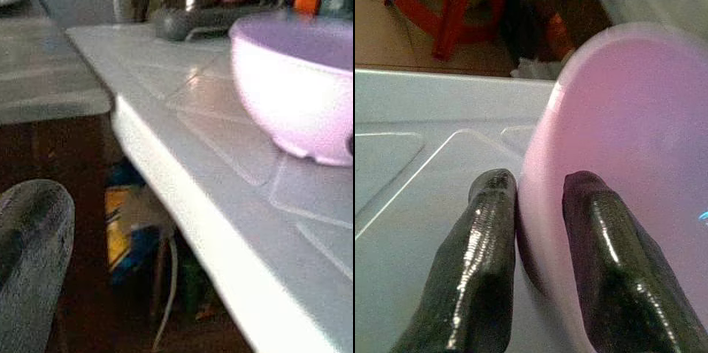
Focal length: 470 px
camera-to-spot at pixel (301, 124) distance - 0.26 m
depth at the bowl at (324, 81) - 0.23 m
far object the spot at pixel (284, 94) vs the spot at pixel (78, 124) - the spot at pixel (78, 124)
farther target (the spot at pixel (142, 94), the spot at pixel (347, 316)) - the spot at pixel (142, 94)
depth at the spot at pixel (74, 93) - 0.40 m
